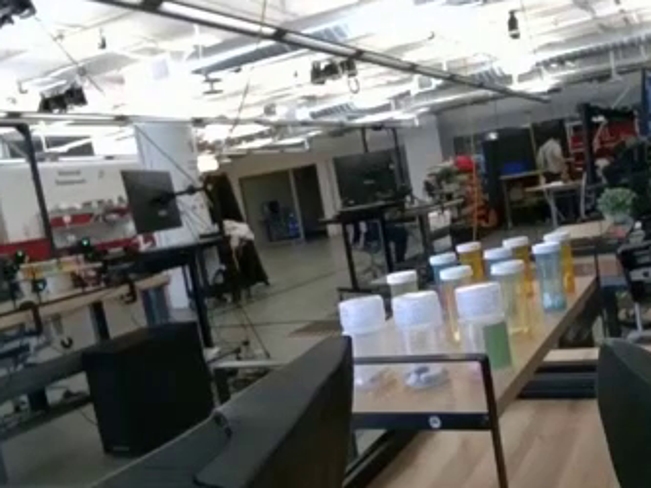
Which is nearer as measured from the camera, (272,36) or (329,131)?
(272,36)

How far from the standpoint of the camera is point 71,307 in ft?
11.192

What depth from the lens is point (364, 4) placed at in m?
4.930

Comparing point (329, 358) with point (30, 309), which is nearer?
point (329, 358)

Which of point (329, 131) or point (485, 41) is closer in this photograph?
point (485, 41)

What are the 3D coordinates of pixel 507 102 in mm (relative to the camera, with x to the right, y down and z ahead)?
(1455, -1137, 4937)

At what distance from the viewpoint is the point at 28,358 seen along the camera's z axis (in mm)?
3576

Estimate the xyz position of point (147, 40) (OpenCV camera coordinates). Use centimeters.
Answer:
(-124.0, -145.4, 480.0)

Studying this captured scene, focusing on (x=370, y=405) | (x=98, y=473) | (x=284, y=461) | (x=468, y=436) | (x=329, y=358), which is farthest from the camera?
(x=98, y=473)

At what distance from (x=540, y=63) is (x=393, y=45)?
115.4 centimetres

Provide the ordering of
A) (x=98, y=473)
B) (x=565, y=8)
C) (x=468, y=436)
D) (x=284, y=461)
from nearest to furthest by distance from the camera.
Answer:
(x=284, y=461), (x=468, y=436), (x=98, y=473), (x=565, y=8)

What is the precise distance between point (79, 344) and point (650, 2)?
4.489m

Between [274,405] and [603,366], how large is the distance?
0.054 metres

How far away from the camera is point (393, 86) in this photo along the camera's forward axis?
507.4cm

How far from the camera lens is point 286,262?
17.296 feet

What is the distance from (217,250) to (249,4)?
5.773ft

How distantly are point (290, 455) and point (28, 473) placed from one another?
3.635 meters

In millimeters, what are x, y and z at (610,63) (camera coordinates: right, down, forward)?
(2197, -1405, 4632)

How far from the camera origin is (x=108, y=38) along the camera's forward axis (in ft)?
15.387

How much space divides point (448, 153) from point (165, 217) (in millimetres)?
2194

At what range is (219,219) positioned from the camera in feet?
16.030

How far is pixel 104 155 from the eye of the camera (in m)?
4.876

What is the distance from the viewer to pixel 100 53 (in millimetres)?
4797
